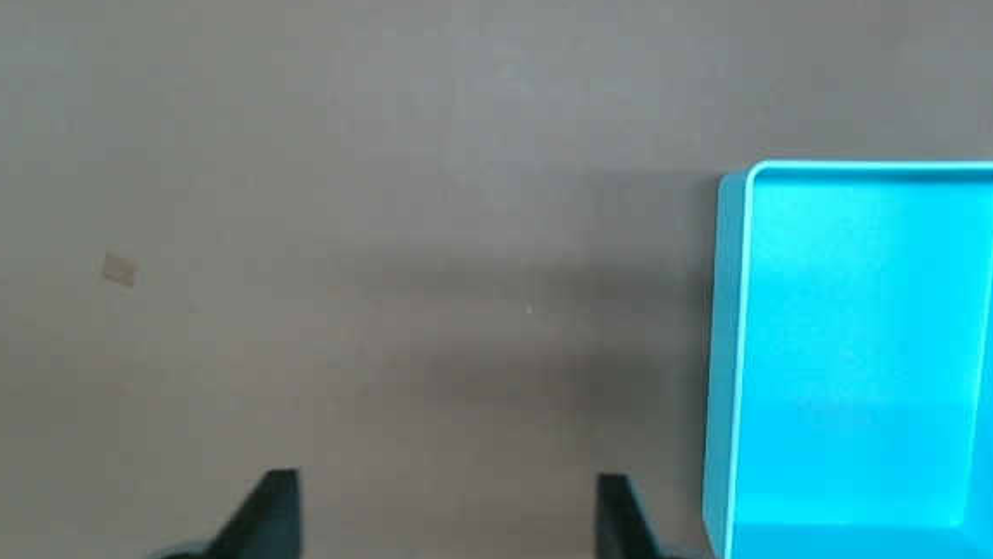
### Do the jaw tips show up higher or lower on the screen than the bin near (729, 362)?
lower

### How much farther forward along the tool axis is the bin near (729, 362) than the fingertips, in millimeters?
316 mm

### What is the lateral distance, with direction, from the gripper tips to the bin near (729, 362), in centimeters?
18.2 cm to the right

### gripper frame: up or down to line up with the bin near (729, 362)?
down

